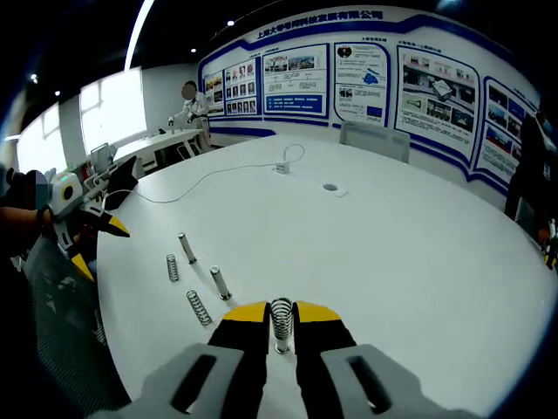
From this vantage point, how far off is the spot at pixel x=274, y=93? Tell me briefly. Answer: Maybe 93.4 in.
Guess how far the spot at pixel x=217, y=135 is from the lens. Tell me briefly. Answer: About 153.4 in from the camera.
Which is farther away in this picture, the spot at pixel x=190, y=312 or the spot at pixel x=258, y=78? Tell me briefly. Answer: The spot at pixel x=258, y=78 sits farther back.
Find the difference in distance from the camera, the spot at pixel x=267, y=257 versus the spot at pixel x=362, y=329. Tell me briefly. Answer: The spot at pixel x=267, y=257 is farther by 4.3 in.
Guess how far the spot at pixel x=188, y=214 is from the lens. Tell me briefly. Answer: Around 15.5 in.
